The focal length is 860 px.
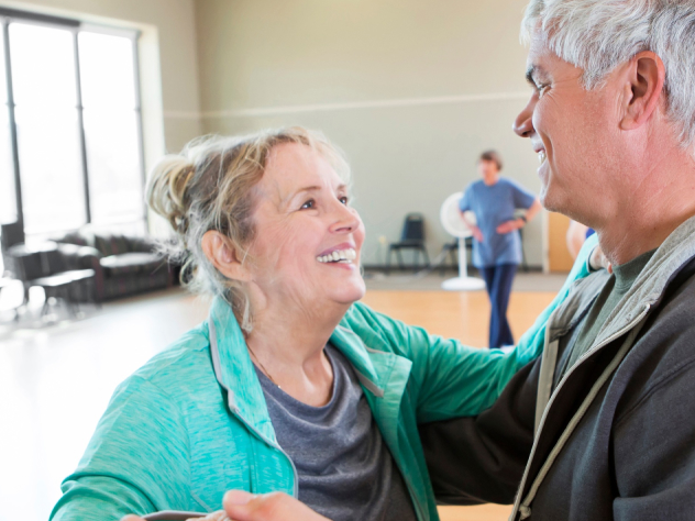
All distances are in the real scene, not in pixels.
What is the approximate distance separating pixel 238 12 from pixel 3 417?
1086cm

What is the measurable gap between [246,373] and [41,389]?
641 centimetres

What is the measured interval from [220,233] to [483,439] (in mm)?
650

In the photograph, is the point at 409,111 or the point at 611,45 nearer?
the point at 611,45

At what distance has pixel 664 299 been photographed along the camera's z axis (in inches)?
38.3

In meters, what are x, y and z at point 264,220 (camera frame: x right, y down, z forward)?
(-0.16, -0.08, 1.69)

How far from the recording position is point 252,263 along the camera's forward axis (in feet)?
5.52

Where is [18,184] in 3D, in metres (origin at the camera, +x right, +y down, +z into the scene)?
(-4.63, -1.07, 12.93)

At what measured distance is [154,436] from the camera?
1328 mm

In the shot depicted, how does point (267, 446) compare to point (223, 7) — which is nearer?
point (267, 446)

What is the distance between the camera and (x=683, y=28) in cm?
107

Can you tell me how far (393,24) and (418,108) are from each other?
1473mm

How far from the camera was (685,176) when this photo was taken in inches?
44.8

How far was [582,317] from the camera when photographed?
4.47 ft

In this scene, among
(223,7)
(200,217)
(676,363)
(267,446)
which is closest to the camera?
(676,363)

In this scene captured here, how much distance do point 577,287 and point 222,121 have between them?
15231mm

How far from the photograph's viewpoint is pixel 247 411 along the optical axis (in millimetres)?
1422

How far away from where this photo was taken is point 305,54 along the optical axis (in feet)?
50.6

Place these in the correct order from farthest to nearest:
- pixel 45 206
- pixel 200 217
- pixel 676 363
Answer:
pixel 45 206 → pixel 200 217 → pixel 676 363

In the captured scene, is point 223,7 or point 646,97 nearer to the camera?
point 646,97

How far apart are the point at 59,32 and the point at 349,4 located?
461 cm

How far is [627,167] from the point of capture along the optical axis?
1.15 m

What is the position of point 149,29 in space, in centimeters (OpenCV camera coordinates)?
(-330, -389, 1517)
